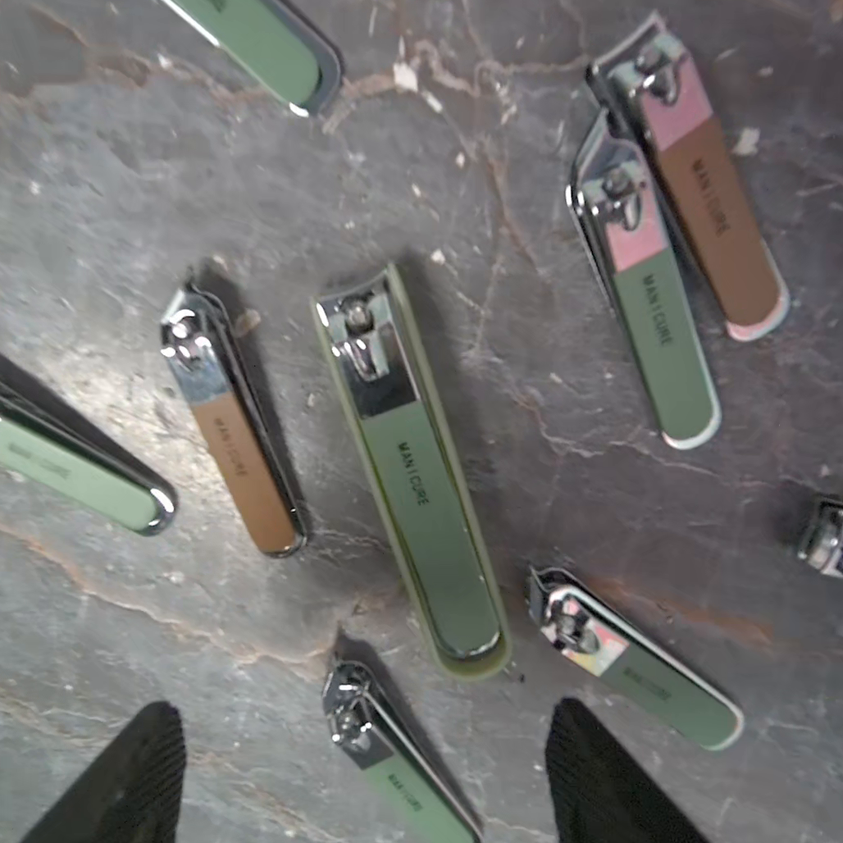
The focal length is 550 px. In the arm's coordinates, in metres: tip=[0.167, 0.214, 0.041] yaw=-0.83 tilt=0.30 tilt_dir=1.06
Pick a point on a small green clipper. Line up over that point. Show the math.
Small green clipper: at (396, 763)
Going straight down, the gripper lands at: (384, 636)
Gap right in the image ≈ 0.004 m
Gap up in the image ≈ -0.024 m
Image right, in the arm's axes = (cos(yaw), sin(yaw)) = (cos(-0.83), sin(-0.83)) = (0.675, -0.738)
Image up, in the arm's axes = (-sin(yaw), cos(yaw)) = (0.738, 0.675)
Move = gap right · image right + gap up · image up = 0.004 · (0.675, -0.738) + (-0.024) · (0.738, 0.675) = (-0.015, -0.019) m
Target = tip + move = (0.167, 0.214) + (-0.015, -0.019) = (0.152, 0.195) m
Length of the move = √((-0.015)² + (-0.019)²) = 0.024 m
Already lined up (within 0.02 m)? 0.024 ≥ 0.02, so no
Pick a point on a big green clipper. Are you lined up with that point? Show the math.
Big green clipper: at (415, 475)
Going straight down, the gripper lands at: (384, 636)
Gap right in the image ≈ 0.007 m
Gap up in the image ≈ 0.040 m
Image right, in the arm's axes = (cos(yaw), sin(yaw)) = (cos(-0.83), sin(-0.83)) = (0.675, -0.738)
Image up, in the arm's axes = (-sin(yaw), cos(yaw)) = (0.738, 0.675)
Move = gap right · image right + gap up · image up = 0.007 · (0.675, -0.738) + 0.040 · (0.738, 0.675) = (0.034, 0.022) m
Target = tip + move = (0.167, 0.214) + (0.034, 0.022) = (0.201, 0.236) m
Length of the move = √(0.034² + 0.022²) = 0.040 m
Lined up (within 0.02 m)? 0.040 ≥ 0.02, so no
